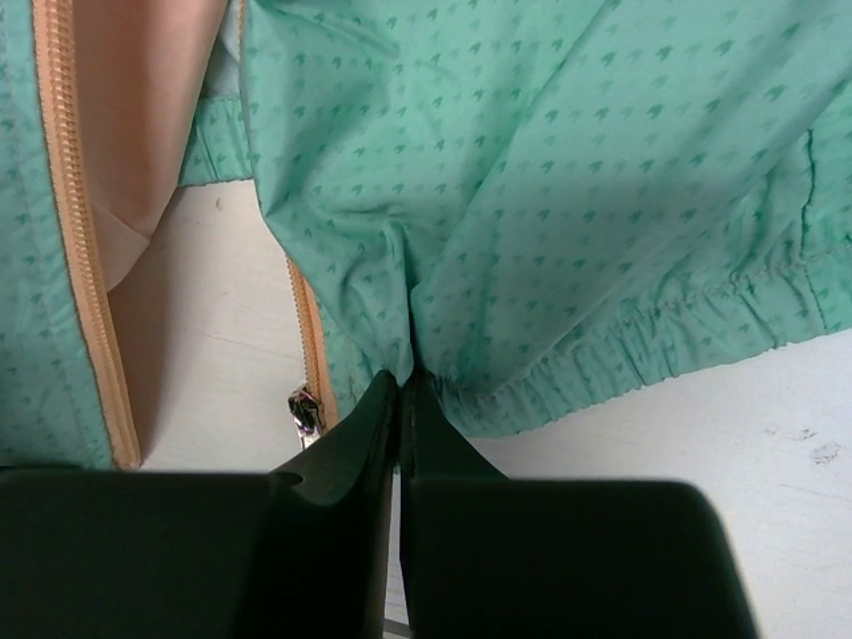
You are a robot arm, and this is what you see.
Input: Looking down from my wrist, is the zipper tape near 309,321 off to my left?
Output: yep
